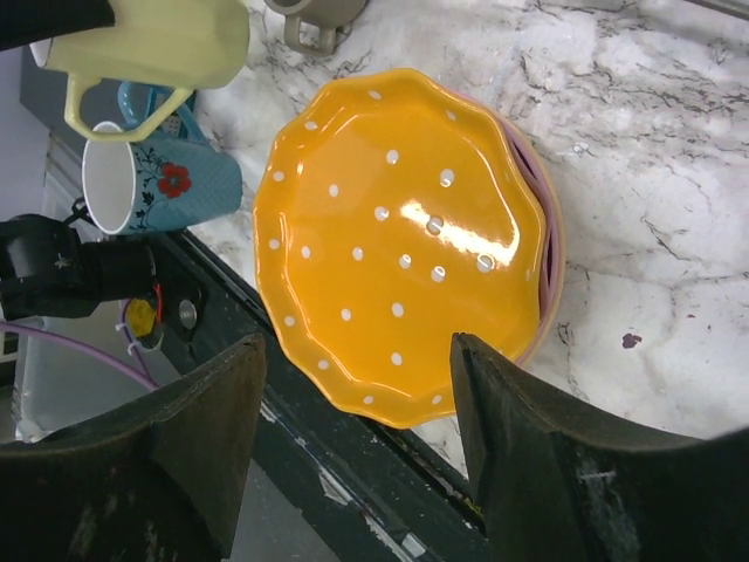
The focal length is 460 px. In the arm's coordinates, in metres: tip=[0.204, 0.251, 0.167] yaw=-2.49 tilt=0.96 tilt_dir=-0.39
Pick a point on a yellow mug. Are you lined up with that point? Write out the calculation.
Yellow mug: pixel (185, 46)
Where the gripper would land, going straight down: (487, 306)
Gap right in the image ≈ -0.170 m
Gap up in the image ≈ 0.155 m
Image right, in the arm's axes = (cos(yaw), sin(yaw)) = (cos(-2.49), sin(-2.49)) = (-0.795, -0.606)
Image up, in the arm's axes = (-sin(yaw), cos(yaw)) = (0.606, -0.795)
Move = gap right × image right + gap up × image up = -0.170 × (-0.795, -0.606) + 0.155 × (0.606, -0.795) = (0.229, -0.020) m
Target = tip + move = (0.204, 0.251) + (0.229, -0.020) = (0.433, 0.231) m
Length of the move = √(0.229² + (-0.020)²) = 0.230 m
Lined up (within 0.02 m)? 0.230 ≥ 0.02, so no
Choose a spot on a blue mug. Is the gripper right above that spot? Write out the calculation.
Blue mug: pixel (165, 182)
Where the gripper would land, going straight down: (487, 306)
Gap right in the image ≈ -0.231 m
Gap up in the image ≈ 0.081 m
Image right, in the arm's axes = (cos(yaw), sin(yaw)) = (cos(-2.49), sin(-2.49)) = (-0.795, -0.606)
Image up, in the arm's axes = (-sin(yaw), cos(yaw)) = (0.606, -0.795)
Move = gap right × image right + gap up × image up = -0.231 × (-0.795, -0.606) + 0.081 × (0.606, -0.795) = (0.233, 0.076) m
Target = tip + move = (0.204, 0.251) + (0.233, 0.076) = (0.437, 0.327) m
Length of the move = √(0.233² + 0.076²) = 0.245 m
Lined up (within 0.02 m)? 0.245 ≥ 0.02, so no
